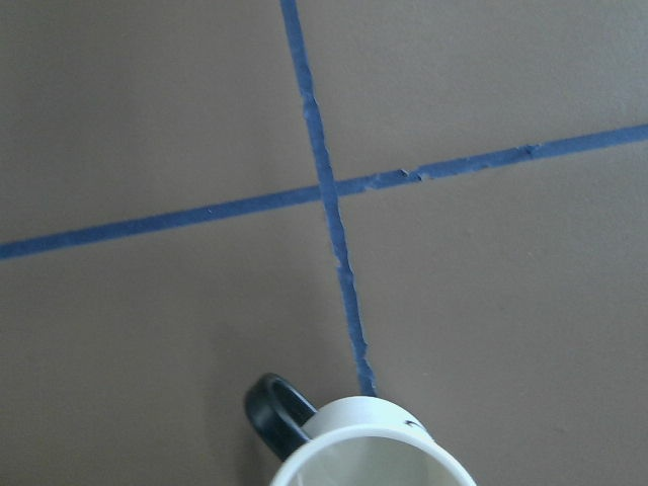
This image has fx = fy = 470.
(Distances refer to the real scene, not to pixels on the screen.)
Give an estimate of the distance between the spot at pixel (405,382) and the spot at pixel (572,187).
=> ~15.6 cm
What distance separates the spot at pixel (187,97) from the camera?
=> ~30.0 cm
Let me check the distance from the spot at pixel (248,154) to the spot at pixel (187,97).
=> ~5.4 cm
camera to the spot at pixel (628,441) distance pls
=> ~27.2 cm
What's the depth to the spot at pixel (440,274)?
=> ~28.5 cm
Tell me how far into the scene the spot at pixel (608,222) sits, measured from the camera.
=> ~28.4 cm
